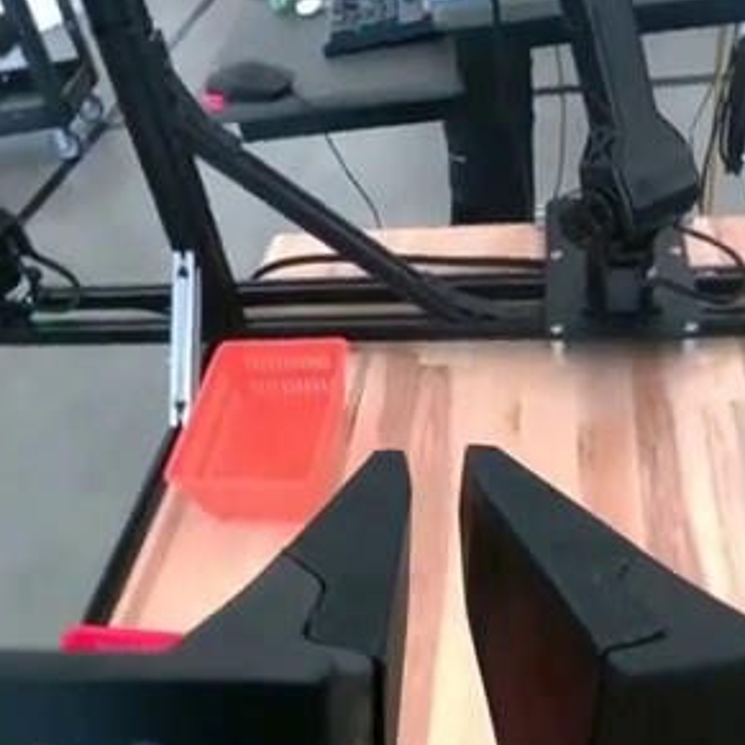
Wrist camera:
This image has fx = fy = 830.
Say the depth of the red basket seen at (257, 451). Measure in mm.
697 mm
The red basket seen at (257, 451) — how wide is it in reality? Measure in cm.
12.6 cm
